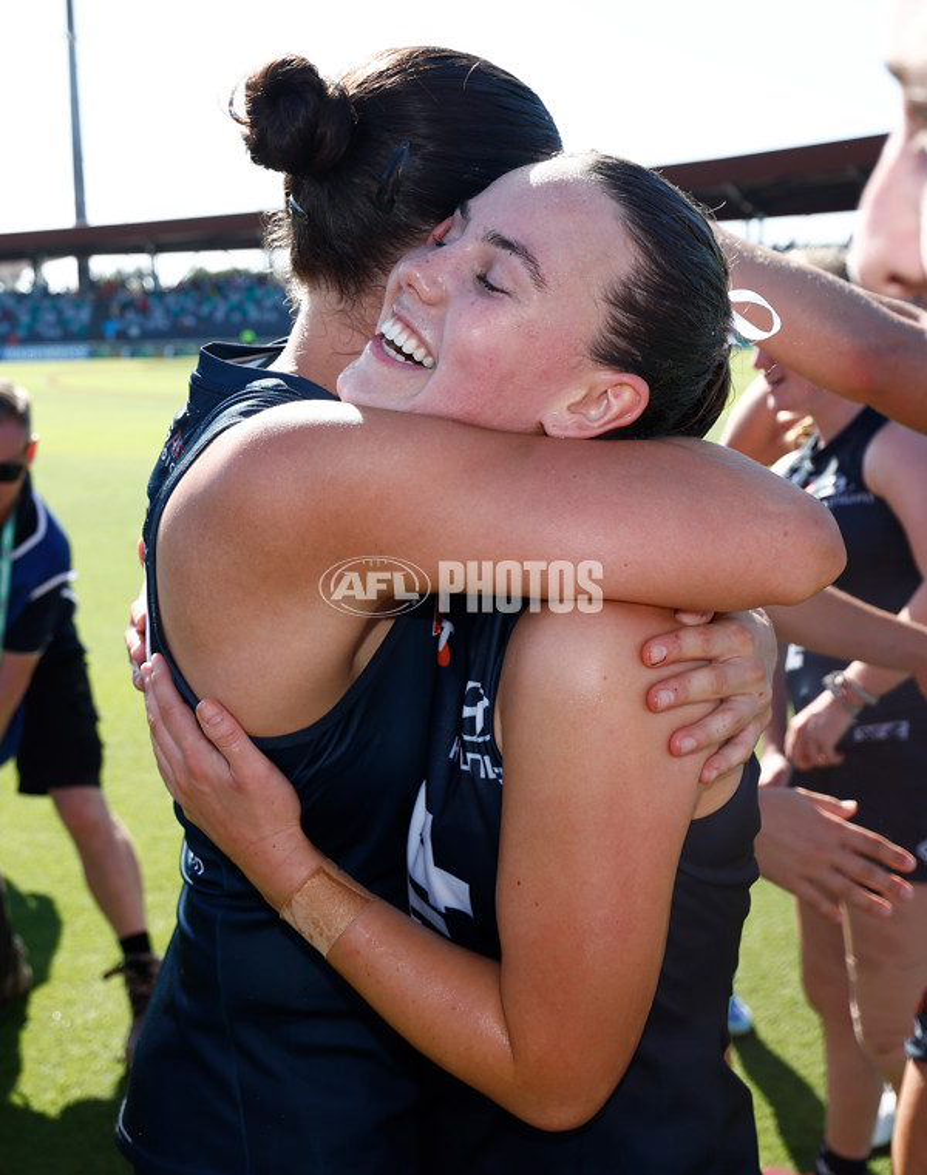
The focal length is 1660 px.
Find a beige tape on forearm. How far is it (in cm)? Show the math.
Pixel: (325, 905)
Opposite edges: (300, 933), (351, 879)
Apparent span = √((351 - 300)² + (933 - 879)²) = 74 px
True span ≈ 5.3 cm
Depth = focal length × true span / apparent span = 1660 × 5.3 / 74 = 118.9 cm
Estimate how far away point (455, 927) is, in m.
1.218
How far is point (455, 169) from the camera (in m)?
1.253
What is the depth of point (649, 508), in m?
1.109
